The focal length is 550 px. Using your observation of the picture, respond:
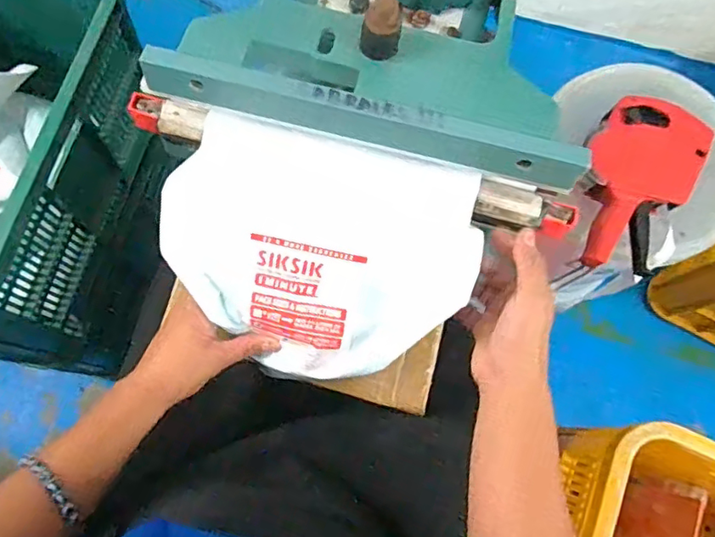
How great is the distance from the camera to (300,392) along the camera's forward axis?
54.3 cm

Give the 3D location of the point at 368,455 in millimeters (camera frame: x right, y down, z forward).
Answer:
(8, 173, 517)

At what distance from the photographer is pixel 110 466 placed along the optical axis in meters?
0.413

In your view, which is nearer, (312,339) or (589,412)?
(312,339)

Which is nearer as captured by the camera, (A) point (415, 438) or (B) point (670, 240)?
(A) point (415, 438)

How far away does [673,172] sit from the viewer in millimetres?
665

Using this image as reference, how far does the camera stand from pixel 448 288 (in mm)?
430

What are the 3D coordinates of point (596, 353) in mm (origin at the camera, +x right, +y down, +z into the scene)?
(533, 191, 1295)

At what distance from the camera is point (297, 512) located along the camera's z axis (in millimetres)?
453

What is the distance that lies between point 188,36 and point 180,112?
73 mm

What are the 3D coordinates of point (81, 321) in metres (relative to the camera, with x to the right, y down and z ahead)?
(-0.422, 0.080, 0.803)

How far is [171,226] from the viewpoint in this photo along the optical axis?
42.9cm

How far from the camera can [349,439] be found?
52.5 centimetres

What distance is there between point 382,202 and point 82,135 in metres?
0.453

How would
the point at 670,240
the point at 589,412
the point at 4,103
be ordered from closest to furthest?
the point at 670,240 → the point at 4,103 → the point at 589,412

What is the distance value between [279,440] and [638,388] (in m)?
1.073

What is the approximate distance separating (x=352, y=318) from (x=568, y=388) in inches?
38.55

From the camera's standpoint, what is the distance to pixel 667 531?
2.367 feet

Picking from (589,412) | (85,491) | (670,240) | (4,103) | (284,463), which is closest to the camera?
(85,491)

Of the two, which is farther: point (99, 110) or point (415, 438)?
point (99, 110)

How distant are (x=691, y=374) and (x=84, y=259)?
4.184 feet

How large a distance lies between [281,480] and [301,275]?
179mm

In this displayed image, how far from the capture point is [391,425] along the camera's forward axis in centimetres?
54.8
